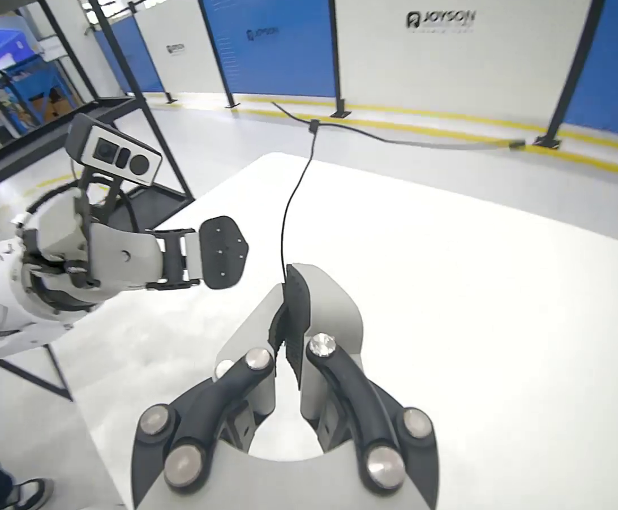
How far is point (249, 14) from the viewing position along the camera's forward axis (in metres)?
2.204

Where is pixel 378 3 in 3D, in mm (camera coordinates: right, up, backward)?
(433, 1553, -1671)

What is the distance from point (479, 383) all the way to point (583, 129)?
2021 millimetres

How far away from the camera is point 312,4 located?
6.260ft

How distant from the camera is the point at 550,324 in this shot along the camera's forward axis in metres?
0.295

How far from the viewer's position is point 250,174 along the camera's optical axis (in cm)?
60.7

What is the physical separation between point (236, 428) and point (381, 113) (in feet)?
7.856

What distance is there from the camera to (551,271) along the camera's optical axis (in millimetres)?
340

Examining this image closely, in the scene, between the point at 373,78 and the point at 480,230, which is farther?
the point at 373,78

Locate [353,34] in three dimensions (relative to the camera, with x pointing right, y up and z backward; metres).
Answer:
(0.307, 1.502, -1.876)

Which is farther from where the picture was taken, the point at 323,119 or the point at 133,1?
the point at 133,1

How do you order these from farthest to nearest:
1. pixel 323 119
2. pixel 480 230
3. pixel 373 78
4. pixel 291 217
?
1. pixel 323 119
2. pixel 373 78
3. pixel 291 217
4. pixel 480 230

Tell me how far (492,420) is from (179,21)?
3.800 meters

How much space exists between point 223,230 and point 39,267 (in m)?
0.131

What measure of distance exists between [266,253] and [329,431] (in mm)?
361

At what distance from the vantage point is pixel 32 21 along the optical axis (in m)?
2.565

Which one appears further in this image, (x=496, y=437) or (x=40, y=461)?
(x=40, y=461)

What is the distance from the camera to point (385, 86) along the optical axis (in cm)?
198.5

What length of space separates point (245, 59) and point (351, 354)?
309.8 centimetres

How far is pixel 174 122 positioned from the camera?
287.7 cm

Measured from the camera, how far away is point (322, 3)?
1.865 meters

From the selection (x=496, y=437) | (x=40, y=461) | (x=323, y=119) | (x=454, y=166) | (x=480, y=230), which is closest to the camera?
(x=496, y=437)

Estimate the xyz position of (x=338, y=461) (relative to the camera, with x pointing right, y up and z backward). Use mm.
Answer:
(7, -46, -58)
